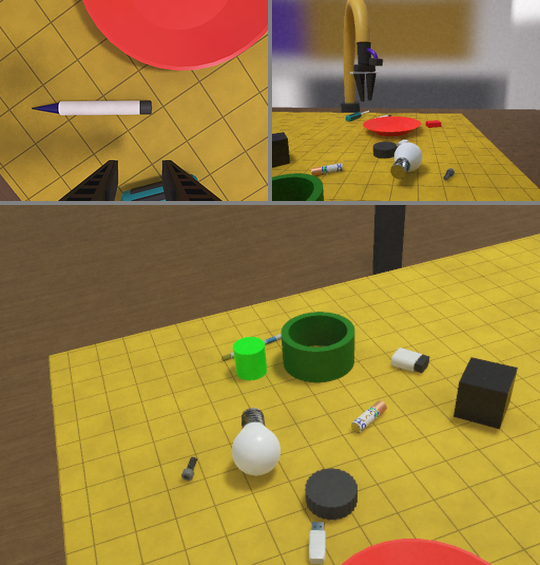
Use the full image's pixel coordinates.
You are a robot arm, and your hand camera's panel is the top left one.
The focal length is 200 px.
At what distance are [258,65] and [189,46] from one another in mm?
69

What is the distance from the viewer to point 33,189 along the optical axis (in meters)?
0.198

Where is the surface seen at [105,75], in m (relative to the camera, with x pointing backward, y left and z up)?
(-0.190, 0.026, 0.023)

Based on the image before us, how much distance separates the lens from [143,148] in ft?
0.634

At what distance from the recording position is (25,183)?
0.649ft

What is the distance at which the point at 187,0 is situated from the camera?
0.180 metres

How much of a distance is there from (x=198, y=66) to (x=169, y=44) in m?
0.032

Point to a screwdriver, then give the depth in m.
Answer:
(142, 200), 0.173 m

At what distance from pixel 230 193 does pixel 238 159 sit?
0.036 m

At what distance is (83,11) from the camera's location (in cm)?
18.7

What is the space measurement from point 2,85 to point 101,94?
3.68 inches

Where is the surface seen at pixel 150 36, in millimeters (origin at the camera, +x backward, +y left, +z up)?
(-177, -15, 55)

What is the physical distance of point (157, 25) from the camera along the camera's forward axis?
0.182 metres

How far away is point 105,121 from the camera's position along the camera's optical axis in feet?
0.631

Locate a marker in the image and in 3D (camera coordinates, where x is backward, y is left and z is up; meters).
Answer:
(98,107), at (-0.179, 0.031, -0.006)

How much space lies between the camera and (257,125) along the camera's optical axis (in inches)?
7.45
